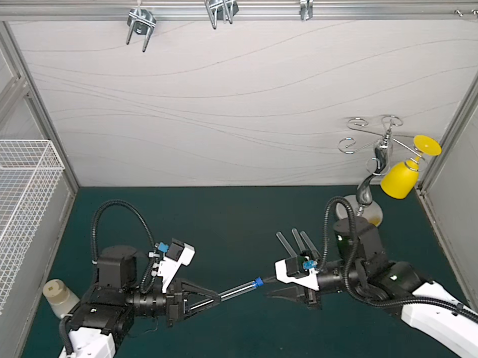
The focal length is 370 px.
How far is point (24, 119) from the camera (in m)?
0.989
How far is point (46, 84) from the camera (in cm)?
97.7
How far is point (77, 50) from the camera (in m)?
0.913
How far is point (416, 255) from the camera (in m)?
1.092
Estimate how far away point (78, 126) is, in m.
1.073
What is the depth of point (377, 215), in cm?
115.1
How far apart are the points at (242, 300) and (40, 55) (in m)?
0.788
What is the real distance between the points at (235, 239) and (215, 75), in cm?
45.5
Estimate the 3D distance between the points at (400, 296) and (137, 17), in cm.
75.6
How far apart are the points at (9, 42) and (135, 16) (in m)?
0.328
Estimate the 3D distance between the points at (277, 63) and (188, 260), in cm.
57.8
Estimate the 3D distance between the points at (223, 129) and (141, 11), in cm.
39.7
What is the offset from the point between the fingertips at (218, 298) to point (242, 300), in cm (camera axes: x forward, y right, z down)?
0.4, 4.6, 0.4
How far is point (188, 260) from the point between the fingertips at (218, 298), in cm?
10.0
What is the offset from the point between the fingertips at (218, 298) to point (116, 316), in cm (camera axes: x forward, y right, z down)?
-12.3, -15.3, 0.1
